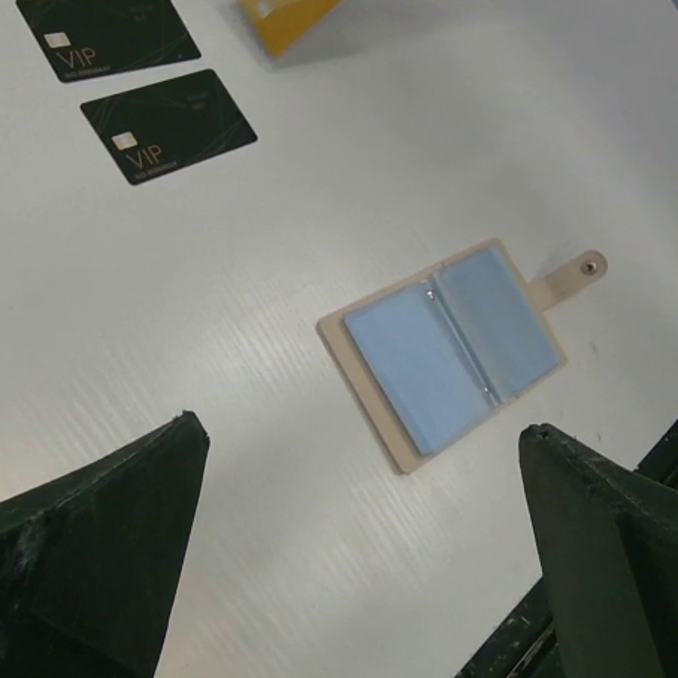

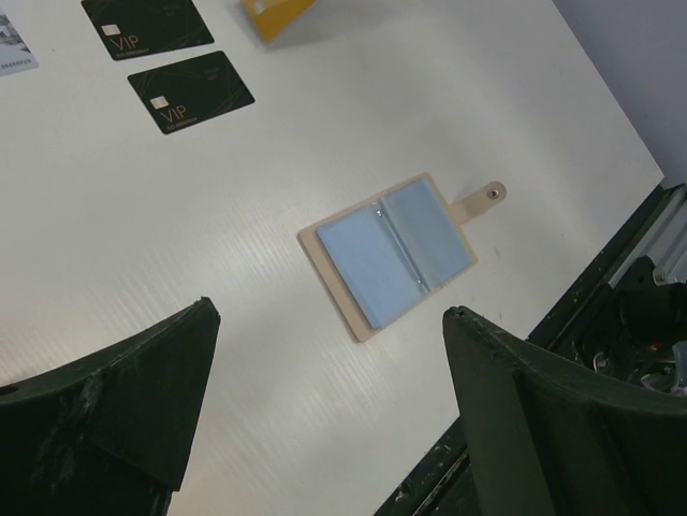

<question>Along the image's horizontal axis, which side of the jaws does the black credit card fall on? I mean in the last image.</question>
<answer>Left.</answer>
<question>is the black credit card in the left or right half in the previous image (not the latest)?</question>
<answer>Left.</answer>
